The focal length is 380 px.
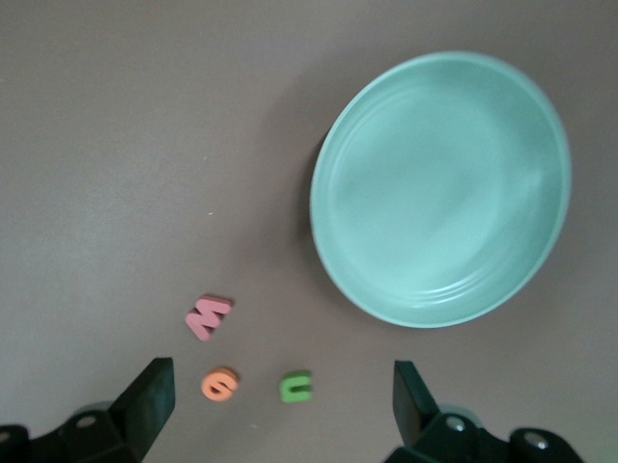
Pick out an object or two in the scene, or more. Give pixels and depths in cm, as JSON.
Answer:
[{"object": "green plate", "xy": [444, 193], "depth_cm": 29.1}]

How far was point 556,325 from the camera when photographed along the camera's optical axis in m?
0.341

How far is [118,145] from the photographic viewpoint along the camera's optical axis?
0.253 meters

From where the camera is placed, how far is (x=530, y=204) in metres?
0.298

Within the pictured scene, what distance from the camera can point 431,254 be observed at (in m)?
0.301

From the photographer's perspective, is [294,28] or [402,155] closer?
[294,28]

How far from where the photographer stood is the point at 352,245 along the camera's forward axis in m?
0.284

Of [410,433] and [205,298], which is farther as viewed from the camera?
[205,298]

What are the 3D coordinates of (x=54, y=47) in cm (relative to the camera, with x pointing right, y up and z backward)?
(-16.3, 11.8, -23.5)

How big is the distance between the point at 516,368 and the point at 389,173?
22.7 cm

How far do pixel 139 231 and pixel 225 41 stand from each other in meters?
0.145

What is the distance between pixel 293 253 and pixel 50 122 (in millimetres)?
186

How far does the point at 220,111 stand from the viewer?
0.258 meters

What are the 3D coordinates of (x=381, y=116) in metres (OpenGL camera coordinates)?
(0.050, 0.083, -0.266)

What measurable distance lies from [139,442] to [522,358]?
34.2 cm

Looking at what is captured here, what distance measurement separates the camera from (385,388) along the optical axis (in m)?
0.331

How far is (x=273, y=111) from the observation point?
26.3 cm

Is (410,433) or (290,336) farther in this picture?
(290,336)
